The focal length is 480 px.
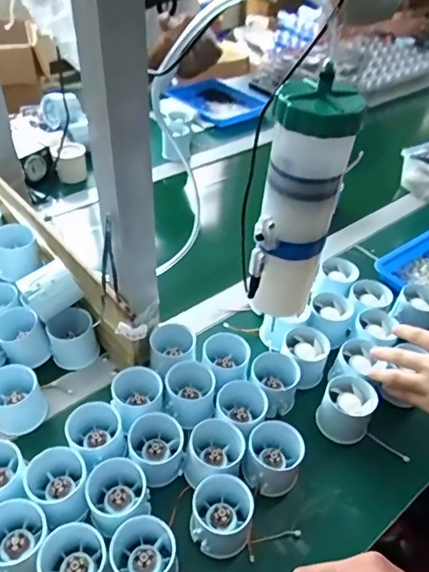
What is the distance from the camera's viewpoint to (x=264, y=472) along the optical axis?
0.436 metres

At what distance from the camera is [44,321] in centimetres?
53.3

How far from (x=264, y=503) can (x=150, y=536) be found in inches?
4.47

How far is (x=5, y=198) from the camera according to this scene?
2.154ft

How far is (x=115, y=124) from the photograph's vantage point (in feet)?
1.220

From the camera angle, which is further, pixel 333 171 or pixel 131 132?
pixel 131 132

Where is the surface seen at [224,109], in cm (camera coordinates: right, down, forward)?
(2.6, -44.6, 122.5)

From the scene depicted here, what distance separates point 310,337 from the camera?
22.16 inches

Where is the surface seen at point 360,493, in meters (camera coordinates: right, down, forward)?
(0.147, 0.209, 0.473)

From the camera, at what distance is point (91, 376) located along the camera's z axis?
0.550 m

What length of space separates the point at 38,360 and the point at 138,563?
0.877 ft

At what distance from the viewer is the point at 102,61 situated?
33.9 centimetres

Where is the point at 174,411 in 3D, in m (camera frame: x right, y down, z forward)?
(-0.042, 0.131, 0.492)

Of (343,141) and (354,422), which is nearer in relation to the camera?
(343,141)

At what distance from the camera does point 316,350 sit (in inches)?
21.75

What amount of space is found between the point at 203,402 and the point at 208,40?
1073 mm

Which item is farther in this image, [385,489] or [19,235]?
[19,235]

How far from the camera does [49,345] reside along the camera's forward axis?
1.821 feet

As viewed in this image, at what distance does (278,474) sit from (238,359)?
0.149m

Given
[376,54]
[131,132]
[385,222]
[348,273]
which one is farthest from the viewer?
[376,54]

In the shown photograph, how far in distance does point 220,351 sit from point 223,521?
7.88 inches

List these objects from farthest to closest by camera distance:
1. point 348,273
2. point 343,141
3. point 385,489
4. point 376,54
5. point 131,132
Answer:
point 376,54 → point 348,273 → point 385,489 → point 131,132 → point 343,141

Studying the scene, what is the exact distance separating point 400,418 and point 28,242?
48.8 cm
